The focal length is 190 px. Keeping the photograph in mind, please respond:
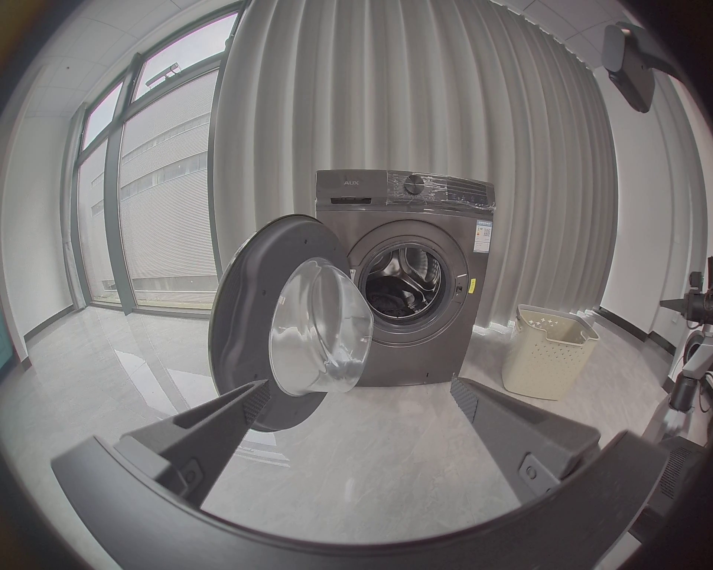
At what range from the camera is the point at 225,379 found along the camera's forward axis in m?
0.204

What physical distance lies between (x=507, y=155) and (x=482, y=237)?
31.54 inches

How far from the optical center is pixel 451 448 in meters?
0.487

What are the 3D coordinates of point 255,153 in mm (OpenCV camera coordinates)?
(-504, -667, 793)

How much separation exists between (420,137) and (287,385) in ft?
3.895

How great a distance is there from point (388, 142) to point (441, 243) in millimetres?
697

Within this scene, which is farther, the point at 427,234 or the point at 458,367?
the point at 458,367

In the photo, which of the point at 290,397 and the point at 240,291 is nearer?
the point at 240,291

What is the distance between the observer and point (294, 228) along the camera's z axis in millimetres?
303

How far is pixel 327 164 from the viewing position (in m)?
0.855

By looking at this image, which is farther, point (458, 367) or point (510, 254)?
point (510, 254)

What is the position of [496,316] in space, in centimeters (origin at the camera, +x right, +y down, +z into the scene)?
(99.8, 22.5, 116.5)

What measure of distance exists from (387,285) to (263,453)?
2.685 ft

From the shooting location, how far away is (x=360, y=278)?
625mm

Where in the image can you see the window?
[159,185]

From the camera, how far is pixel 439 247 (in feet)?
1.931

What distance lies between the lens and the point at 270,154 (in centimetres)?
83.1

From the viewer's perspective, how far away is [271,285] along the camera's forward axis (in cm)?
26.4
